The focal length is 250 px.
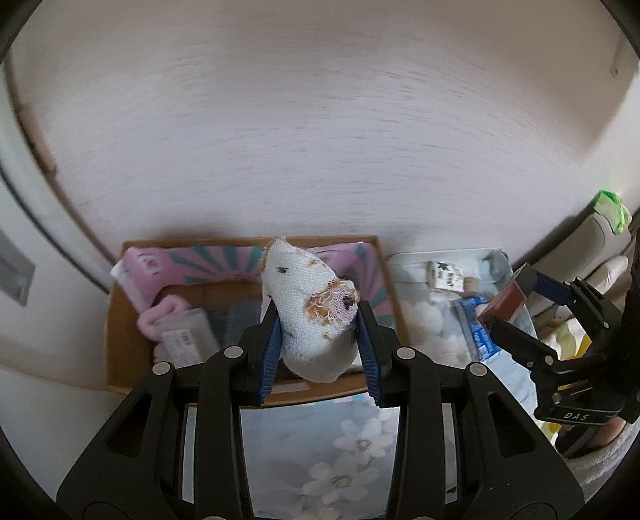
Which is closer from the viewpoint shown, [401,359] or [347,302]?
[401,359]

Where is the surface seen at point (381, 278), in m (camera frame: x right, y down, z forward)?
(0.078, 0.020, 0.293)

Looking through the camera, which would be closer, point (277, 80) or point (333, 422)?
point (277, 80)

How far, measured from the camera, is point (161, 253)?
0.917ft

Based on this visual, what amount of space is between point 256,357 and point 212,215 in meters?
0.22

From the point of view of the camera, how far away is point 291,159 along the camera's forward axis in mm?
205

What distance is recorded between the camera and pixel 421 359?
78 millimetres

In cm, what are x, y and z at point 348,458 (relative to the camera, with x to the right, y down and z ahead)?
(4.3, 26.9, 25.5)

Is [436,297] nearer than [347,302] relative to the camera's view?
No

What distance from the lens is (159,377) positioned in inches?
2.63

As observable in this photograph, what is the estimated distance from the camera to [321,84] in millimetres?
149

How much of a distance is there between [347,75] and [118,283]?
0.34 meters

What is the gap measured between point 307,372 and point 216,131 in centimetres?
19.4

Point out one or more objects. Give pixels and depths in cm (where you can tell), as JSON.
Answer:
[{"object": "blue packet", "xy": [480, 333]}, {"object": "pale floral tablecloth", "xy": [351, 440], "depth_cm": 27.0}, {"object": "small white printed carton", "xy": [443, 276], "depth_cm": 38.3}, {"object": "pink patterned liner", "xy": [192, 264], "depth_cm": 30.5}, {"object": "open brown cardboard box", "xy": [120, 321], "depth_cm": 22.9}]

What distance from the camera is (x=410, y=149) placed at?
0.19 metres

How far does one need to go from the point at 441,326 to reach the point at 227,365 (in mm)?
390

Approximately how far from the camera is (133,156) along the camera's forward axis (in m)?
0.18

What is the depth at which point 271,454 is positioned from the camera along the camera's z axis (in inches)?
9.73
